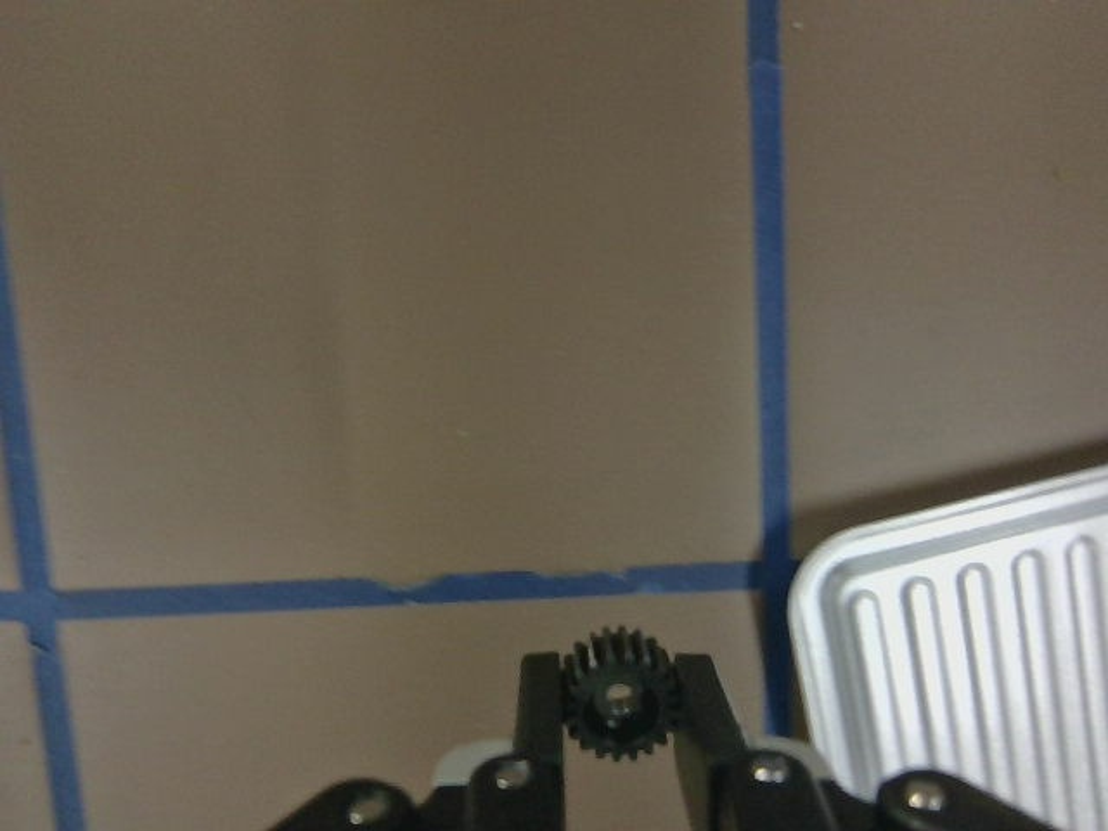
In this picture, how far from the camera is the ribbed silver tray at (953, 624)? Give it in inches.
Answer:
11.1
Looking at the small black bearing gear at (617, 676), how wide is it? Give it in inches.
Answer:
0.8
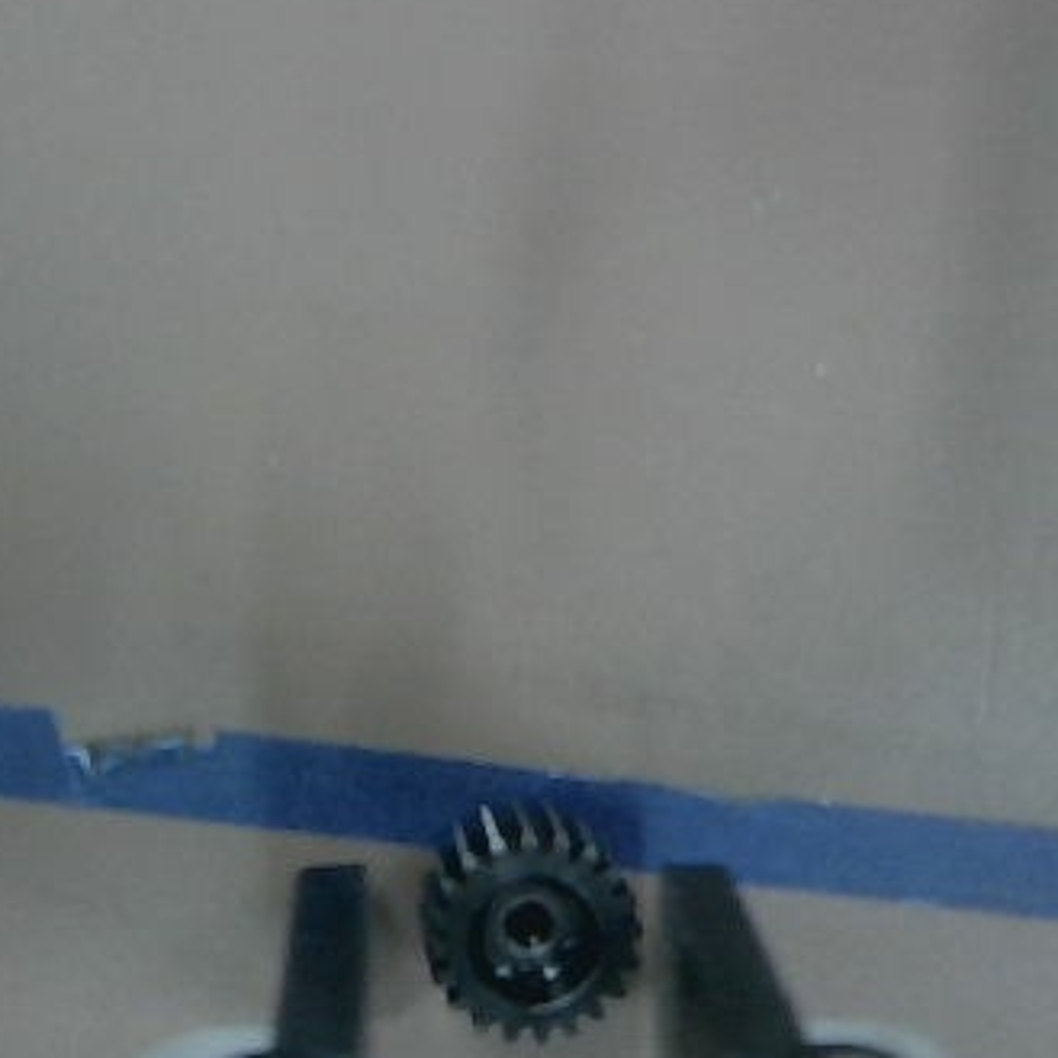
In this picture, how far from the camera is the small black bearing gear at (529, 911)? Give it in inches.
Answer:
6.1
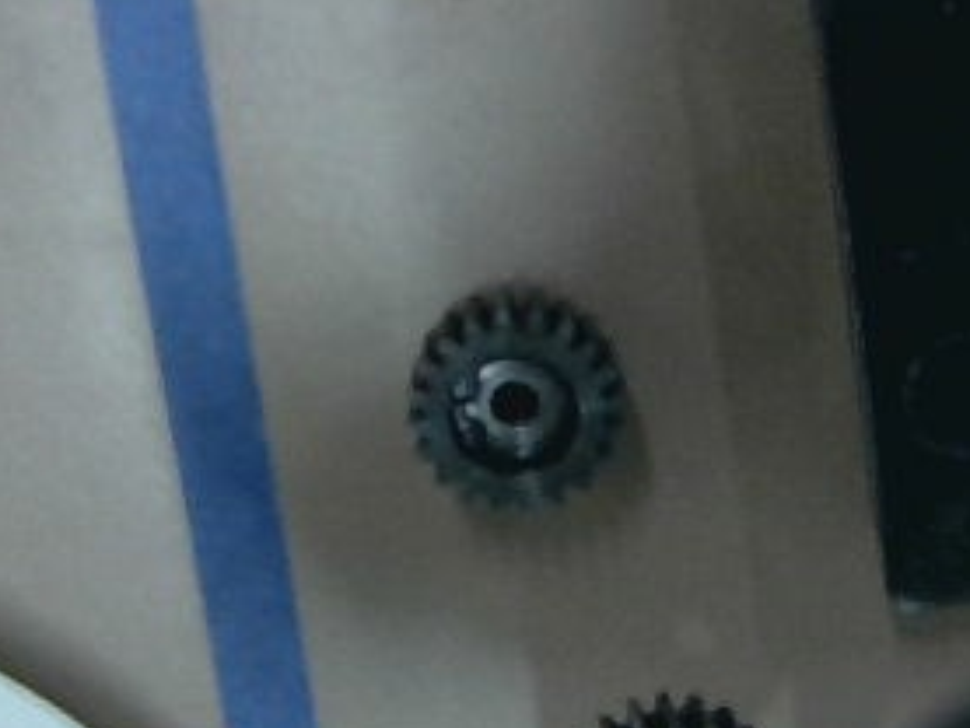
In this picture, how far from the camera is the small black bearing gear at (516, 379)? Give it in inches.
Answer:
6.4
